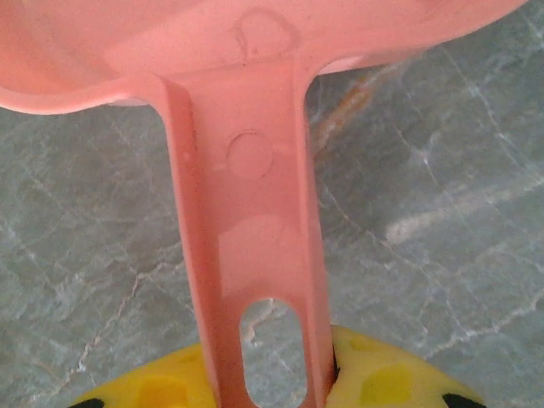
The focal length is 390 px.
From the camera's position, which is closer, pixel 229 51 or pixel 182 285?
pixel 229 51

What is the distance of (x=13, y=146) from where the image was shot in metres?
0.120

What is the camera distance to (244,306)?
0.264 feet

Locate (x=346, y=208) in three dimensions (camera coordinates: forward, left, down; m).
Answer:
(0.116, -0.022, 0.001)

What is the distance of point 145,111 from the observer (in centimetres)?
11.3

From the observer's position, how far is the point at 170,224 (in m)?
0.123

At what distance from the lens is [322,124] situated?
4.30 inches

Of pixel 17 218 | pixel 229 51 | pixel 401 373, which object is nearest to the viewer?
pixel 401 373

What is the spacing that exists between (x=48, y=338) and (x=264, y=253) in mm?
110

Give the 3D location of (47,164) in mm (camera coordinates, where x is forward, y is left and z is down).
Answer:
(121, 71, -13)

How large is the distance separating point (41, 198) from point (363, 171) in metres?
0.103

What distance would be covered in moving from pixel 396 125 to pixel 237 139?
0.052 metres

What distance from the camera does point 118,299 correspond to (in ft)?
0.436

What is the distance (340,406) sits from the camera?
2.36 inches

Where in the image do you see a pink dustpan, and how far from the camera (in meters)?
(253,258), 0.080 meters

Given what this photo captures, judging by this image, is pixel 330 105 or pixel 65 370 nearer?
pixel 330 105

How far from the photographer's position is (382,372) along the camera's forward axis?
2.71 inches

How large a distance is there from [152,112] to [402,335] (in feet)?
0.348
